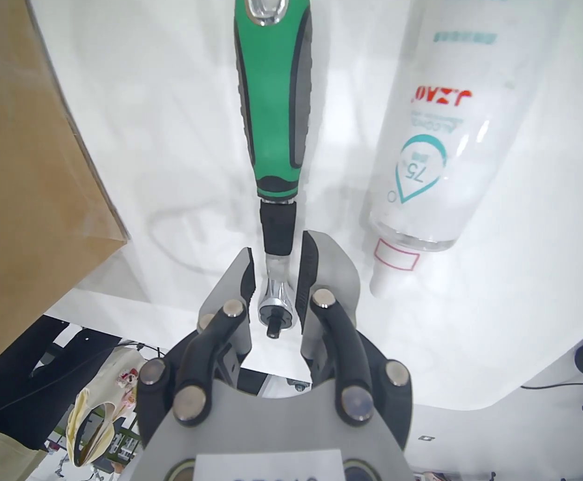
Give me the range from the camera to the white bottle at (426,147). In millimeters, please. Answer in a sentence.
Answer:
Along the camera's viewing axis, the white bottle at (426,147) is 77 millimeters out.
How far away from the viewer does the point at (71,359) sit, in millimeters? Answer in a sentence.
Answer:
Seen from the camera, the point at (71,359) lies at a depth of 639 millimeters.
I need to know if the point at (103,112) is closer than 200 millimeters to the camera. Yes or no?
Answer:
yes
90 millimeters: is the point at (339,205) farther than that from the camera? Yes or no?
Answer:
yes
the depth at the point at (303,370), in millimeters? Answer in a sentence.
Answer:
The camera is separated from the point at (303,370) by 265 millimeters.
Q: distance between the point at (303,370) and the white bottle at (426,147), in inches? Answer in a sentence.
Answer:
The 3D distance between the point at (303,370) and the white bottle at (426,147) comes to 10.5 inches.
